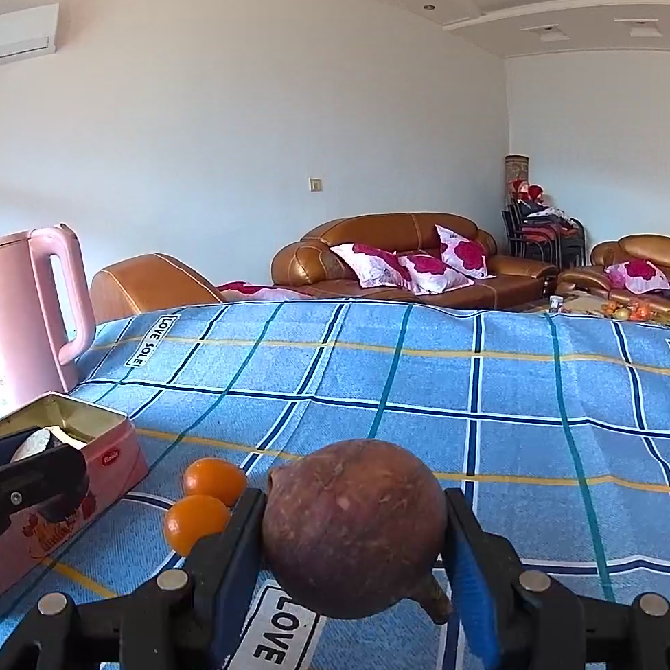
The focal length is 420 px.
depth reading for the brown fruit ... 0.086 m.
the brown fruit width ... 0.043 m.
